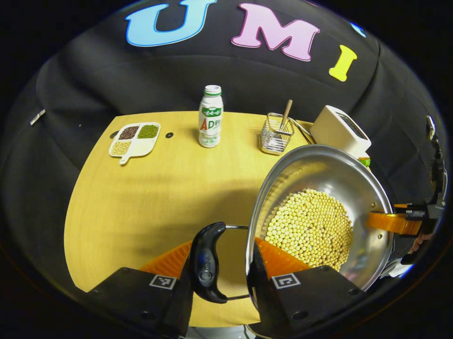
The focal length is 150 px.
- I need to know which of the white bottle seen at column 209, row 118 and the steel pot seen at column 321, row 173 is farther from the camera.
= white bottle
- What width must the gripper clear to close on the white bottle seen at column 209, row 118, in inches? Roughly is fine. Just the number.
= 2
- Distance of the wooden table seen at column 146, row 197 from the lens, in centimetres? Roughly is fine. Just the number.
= 32
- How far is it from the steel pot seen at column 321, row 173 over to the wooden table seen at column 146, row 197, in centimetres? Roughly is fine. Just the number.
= 36
